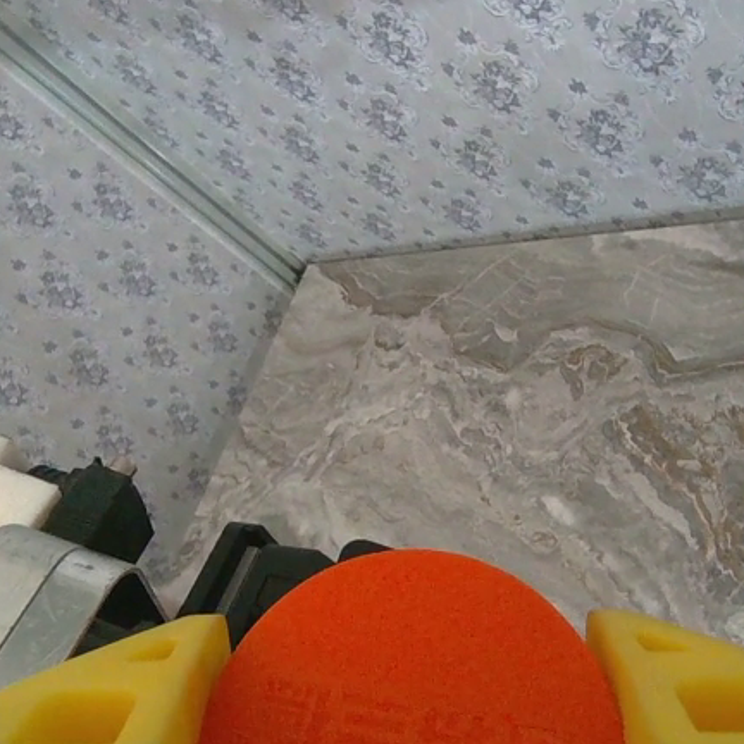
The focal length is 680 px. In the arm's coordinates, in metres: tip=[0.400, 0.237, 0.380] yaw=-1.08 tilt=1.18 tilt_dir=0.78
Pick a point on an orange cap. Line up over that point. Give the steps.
Orange cap: pixel (414, 688)
Where the gripper would land: (404, 651)
Offset right in the picture ≈ 0.009 m
Offset up in the picture ≈ -0.008 m
Picture right, in the arm's axes = (cos(yaw), sin(yaw)) = (cos(-1.08), sin(-1.08)) = (0.471, -0.882)
Picture up, in the arm's axes = (-sin(yaw), cos(yaw)) = (0.882, 0.471)
Move = offset right * picture right + offset up * picture up = 0.009 * (0.471, -0.882) + (-0.008) * (0.882, 0.471) = (-0.003, -0.012) m
Goal = tip + move = (0.400, 0.237) + (-0.003, -0.012) = (0.397, 0.225) m
Distance to move = sqrt((-0.003)^2 + (-0.012)^2) = 0.012 m
Lined up already (within 0.02 m)? 0.012 < 0.02, so yes
